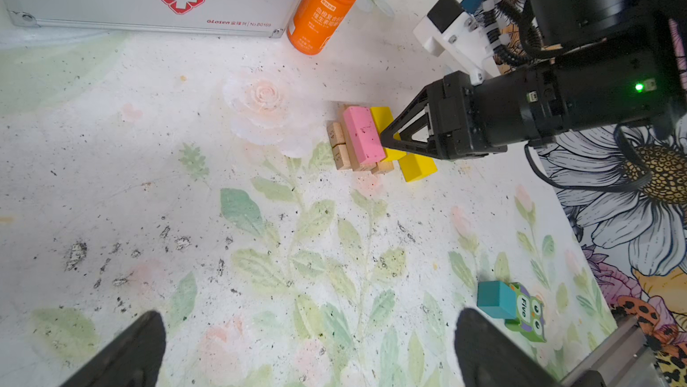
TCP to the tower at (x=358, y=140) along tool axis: 23.9 centimeters
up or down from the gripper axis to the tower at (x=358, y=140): down
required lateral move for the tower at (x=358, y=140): right
